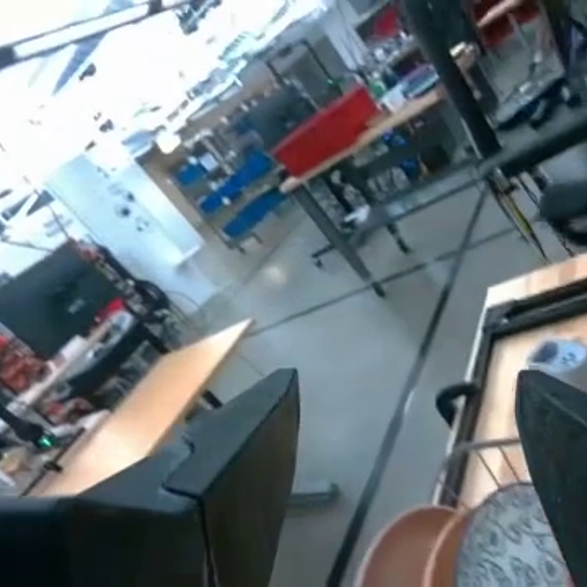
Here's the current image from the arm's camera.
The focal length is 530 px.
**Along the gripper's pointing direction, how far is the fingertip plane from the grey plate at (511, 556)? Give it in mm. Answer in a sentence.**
Looking down the gripper's axis, the fingertips are behind the grey plate at (511, 556) by 239 mm.

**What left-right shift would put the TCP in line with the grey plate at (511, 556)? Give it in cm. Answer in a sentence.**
Compared with the fingertips, the grey plate at (511, 556) sits off to the side by 11.2 cm right.

